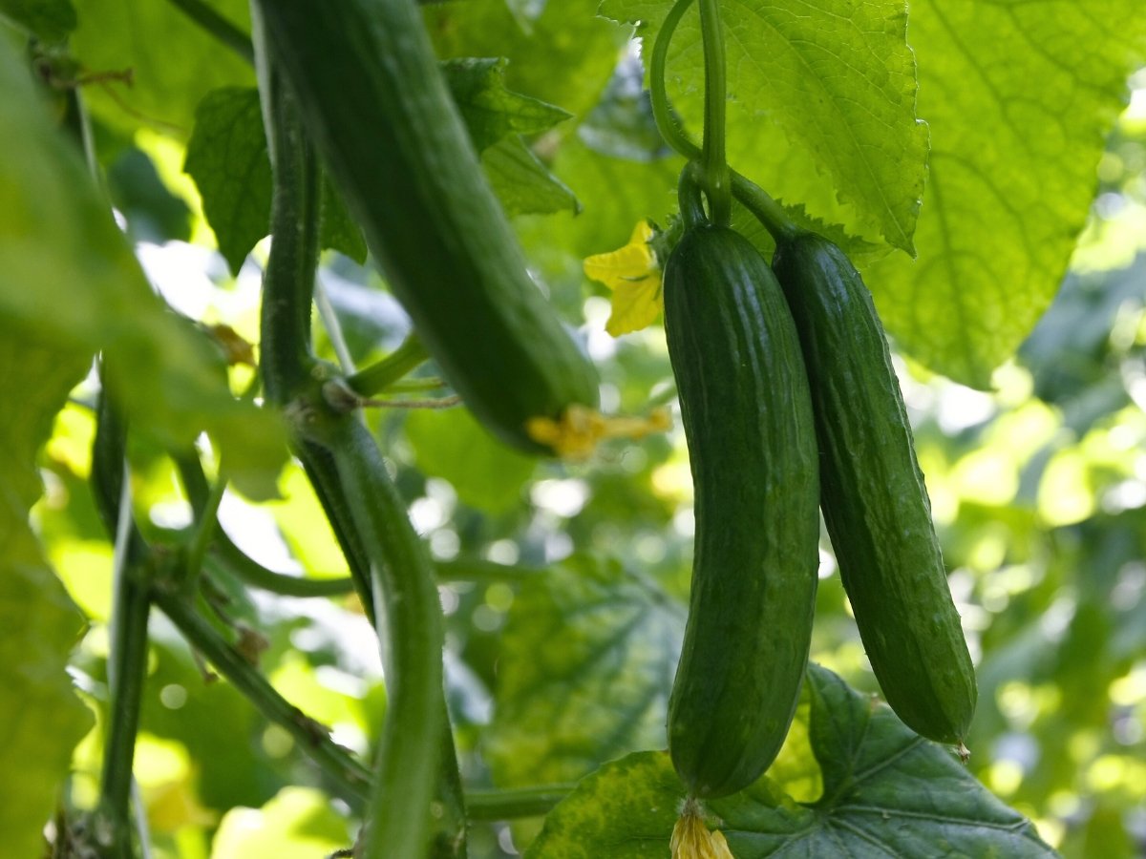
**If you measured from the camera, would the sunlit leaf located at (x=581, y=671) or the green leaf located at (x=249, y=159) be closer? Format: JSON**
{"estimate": "green leaf"}

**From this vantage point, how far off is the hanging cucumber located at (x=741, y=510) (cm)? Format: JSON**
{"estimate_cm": 52.7}

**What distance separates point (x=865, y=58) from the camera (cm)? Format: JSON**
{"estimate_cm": 59.4}

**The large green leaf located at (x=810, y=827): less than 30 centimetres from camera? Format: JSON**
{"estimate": false}

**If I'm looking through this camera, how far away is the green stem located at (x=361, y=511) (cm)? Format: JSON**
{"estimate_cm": 54.8}

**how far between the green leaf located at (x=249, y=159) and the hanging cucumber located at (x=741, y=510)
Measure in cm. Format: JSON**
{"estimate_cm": 24.7}

